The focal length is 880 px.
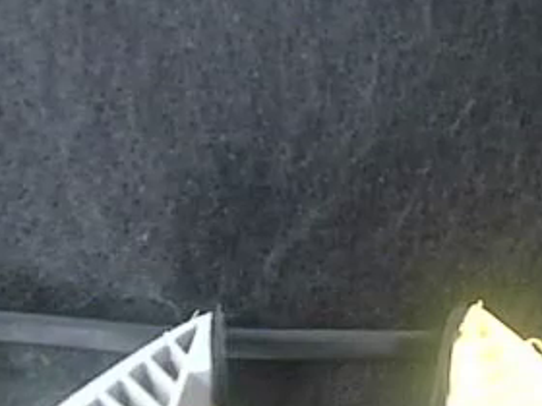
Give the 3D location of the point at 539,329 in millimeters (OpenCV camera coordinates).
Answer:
(38, 18, 122)

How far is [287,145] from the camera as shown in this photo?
0.391ft

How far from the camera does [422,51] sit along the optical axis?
11.8 cm

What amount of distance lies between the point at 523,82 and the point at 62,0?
0.062 meters

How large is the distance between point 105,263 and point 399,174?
0.138ft

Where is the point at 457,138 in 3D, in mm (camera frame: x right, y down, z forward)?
(25, -9, 119)

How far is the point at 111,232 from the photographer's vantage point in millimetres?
121

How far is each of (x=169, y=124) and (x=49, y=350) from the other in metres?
0.035

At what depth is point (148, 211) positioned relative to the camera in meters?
0.120

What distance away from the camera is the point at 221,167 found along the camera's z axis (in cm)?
12.0

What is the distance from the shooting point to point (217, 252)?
0.397 feet

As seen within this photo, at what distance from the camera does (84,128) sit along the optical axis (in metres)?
0.119

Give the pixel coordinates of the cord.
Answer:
(2,329)

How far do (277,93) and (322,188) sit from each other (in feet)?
0.046

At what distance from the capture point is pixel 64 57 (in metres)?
0.118
